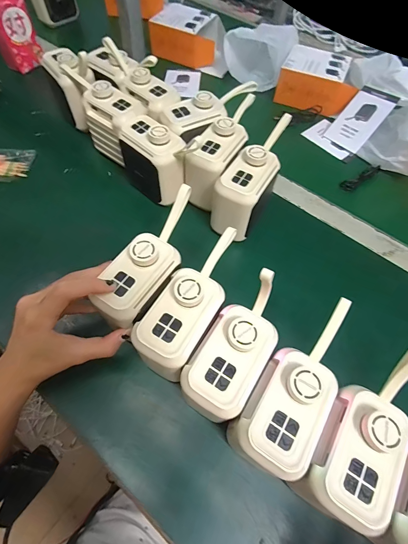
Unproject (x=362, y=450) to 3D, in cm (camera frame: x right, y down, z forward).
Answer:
(11.0, 12.5, 20.4)

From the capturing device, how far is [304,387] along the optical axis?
0.212 meters

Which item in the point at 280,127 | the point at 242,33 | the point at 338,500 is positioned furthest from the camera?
the point at 242,33

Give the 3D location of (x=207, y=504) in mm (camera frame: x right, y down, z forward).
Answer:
(4, 311, 391)

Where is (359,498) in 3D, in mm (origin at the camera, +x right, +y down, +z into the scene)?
(102, 148, 192)

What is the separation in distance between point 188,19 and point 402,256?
0.605 metres

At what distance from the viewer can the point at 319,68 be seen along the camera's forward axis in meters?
0.519

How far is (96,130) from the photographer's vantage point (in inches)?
16.92

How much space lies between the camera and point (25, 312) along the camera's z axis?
0.244 metres

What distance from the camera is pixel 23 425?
0.949 meters

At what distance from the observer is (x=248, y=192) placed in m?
0.323

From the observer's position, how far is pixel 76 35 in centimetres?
73.9

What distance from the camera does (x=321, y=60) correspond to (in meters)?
0.528

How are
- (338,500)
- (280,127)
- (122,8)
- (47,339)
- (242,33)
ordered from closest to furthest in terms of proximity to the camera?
1. (338,500)
2. (47,339)
3. (280,127)
4. (122,8)
5. (242,33)

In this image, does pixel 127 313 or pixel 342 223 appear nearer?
pixel 127 313

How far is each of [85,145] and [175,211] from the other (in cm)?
30.5

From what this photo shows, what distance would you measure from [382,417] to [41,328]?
0.873ft

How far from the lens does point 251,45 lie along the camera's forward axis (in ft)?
2.087

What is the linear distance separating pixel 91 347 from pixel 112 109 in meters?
0.312

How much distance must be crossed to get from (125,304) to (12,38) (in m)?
0.612

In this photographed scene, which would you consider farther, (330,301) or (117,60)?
(117,60)

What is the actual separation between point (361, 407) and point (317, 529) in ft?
0.652

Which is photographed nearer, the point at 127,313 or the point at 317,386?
the point at 317,386
